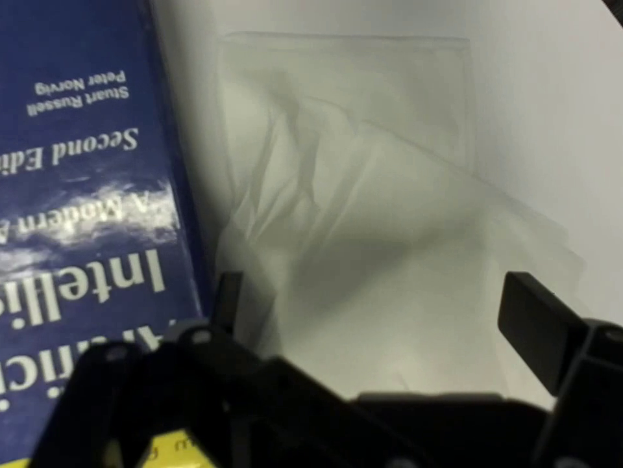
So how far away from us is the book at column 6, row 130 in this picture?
About 6.3 in

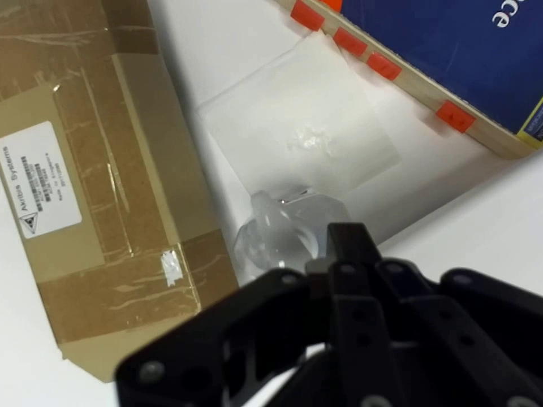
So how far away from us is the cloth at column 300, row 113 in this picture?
About 13.5 in

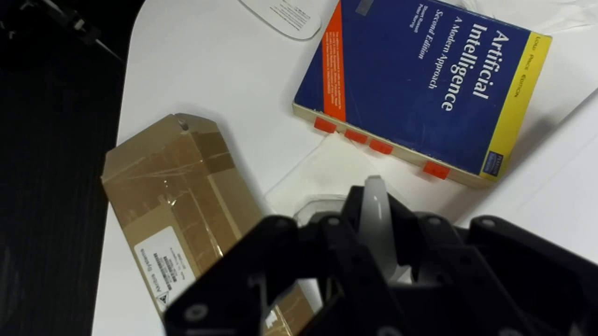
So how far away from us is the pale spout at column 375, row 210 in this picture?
About 5.6 in

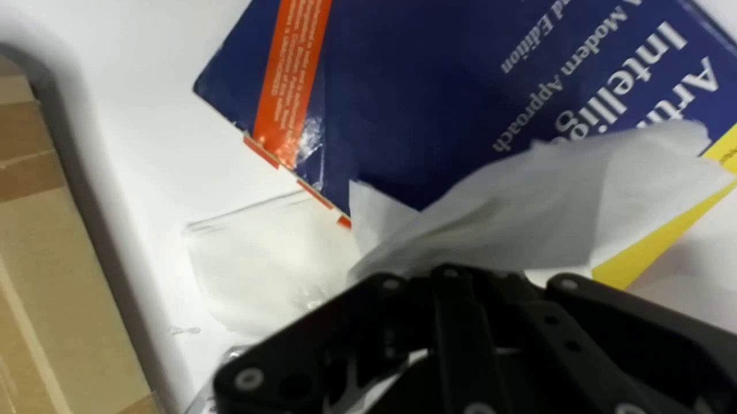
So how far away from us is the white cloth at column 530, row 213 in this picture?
About 5.6 in

